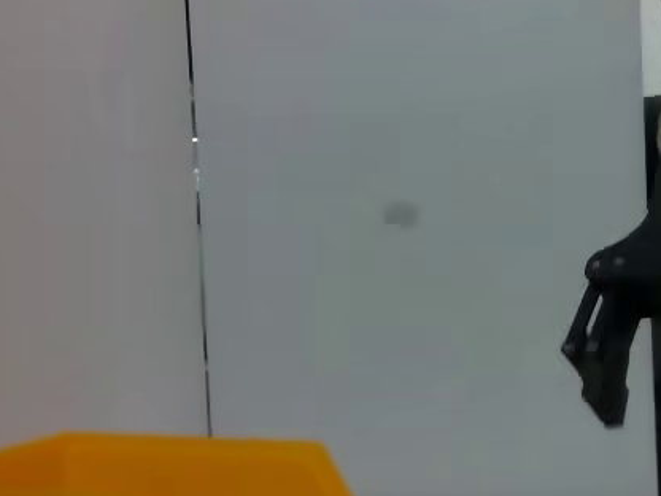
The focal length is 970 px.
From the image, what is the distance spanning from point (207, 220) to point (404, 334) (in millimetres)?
217

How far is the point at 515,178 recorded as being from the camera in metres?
0.812

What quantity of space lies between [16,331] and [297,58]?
1.166 ft

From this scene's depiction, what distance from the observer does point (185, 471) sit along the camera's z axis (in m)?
0.547

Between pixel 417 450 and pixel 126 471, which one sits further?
pixel 417 450

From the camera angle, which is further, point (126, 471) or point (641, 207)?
point (641, 207)

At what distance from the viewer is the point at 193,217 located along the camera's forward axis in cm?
90.6

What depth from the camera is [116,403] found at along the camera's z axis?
0.785 meters

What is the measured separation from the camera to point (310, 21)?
34.44 inches

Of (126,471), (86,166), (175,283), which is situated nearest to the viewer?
(126,471)

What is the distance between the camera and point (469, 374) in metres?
0.824

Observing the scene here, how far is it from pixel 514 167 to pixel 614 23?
13.6 centimetres

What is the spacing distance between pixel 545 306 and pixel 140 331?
34.1 centimetres

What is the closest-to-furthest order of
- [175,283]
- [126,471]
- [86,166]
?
1. [126,471]
2. [86,166]
3. [175,283]

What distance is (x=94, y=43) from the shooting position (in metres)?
0.788

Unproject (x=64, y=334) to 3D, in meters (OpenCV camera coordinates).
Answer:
(-0.201, 0.066, 0.731)

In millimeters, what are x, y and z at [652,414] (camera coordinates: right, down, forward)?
(259, 134, 774)

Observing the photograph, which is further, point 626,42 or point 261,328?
point 261,328

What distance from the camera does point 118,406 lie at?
78.5cm

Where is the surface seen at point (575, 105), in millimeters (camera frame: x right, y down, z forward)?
(200, -115, 797)

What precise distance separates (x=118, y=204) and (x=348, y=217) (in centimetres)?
20.0

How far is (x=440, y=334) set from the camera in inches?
32.79

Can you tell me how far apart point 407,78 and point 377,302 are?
7.71 inches
